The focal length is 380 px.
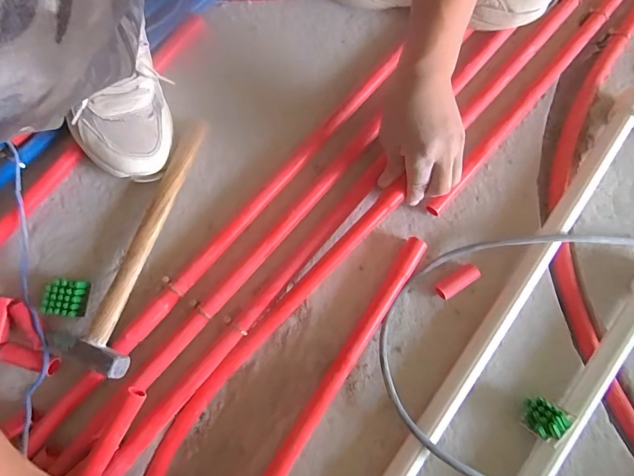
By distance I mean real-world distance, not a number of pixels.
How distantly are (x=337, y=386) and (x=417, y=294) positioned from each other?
0.139 m

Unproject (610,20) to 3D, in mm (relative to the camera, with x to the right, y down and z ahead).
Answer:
(410, -304, 525)

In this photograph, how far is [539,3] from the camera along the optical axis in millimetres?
443

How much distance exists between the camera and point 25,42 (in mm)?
119

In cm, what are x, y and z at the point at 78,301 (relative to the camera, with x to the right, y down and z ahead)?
(-26.7, 7.1, 42.0)

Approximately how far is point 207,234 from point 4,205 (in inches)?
9.11

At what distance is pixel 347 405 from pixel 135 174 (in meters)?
0.365

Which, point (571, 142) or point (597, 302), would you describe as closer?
point (597, 302)

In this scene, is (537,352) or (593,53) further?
(593,53)

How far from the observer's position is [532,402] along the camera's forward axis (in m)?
0.402

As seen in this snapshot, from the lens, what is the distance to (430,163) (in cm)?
38.1

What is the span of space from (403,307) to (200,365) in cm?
24.0

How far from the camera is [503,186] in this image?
0.478 m

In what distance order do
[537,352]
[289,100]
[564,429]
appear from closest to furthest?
[564,429] < [537,352] < [289,100]

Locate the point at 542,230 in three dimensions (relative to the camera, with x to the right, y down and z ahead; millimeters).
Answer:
(276, -9, 460)

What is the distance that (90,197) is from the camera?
0.472m

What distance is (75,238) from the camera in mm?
461

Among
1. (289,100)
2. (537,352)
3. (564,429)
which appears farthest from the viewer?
(289,100)

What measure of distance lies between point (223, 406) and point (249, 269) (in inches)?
6.38

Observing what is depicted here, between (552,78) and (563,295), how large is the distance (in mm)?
287

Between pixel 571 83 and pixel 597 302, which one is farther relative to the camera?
pixel 571 83

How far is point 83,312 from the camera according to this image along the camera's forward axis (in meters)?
0.428

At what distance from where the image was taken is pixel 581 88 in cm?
50.6
